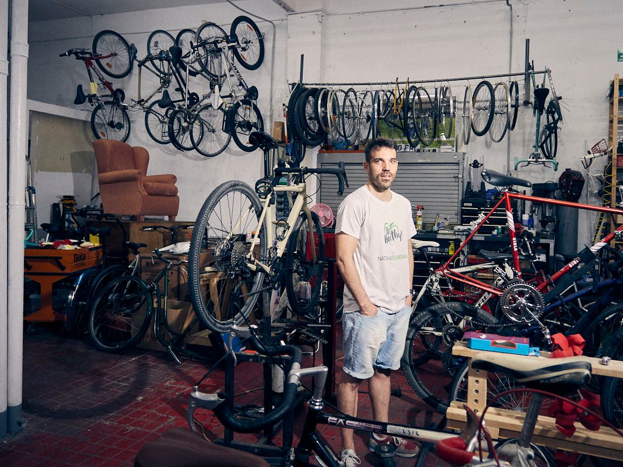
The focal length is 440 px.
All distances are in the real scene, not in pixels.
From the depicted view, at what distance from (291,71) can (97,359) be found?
446cm

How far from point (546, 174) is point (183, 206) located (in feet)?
18.3

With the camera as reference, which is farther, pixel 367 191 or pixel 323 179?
pixel 323 179

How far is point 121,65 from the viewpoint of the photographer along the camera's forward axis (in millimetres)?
8075

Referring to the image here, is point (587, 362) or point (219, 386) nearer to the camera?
point (587, 362)

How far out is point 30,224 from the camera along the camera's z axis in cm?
625

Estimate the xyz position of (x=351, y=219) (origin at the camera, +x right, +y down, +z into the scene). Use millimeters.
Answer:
(216, -73, 2298)

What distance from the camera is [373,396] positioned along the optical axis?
240cm

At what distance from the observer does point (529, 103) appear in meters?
5.42

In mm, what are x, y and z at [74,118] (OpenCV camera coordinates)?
(-3852, -1926, 7923)

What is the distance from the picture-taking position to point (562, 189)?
4955 millimetres

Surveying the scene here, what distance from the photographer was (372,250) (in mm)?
2338

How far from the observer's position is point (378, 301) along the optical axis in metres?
2.32

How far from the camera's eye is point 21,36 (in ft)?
9.44

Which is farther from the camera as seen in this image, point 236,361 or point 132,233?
point 132,233

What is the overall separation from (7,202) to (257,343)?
2.02m

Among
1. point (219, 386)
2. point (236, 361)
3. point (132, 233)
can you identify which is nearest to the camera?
point (236, 361)

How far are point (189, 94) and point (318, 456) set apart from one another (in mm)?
6365

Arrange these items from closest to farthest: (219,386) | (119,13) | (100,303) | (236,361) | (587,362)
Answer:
(587,362) → (236,361) → (219,386) → (100,303) → (119,13)

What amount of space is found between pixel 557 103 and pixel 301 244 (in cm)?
390

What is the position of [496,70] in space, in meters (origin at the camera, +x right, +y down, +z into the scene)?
(2.50, -2.20, 5.63)

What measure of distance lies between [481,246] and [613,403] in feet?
9.08

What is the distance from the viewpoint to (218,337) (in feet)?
9.17
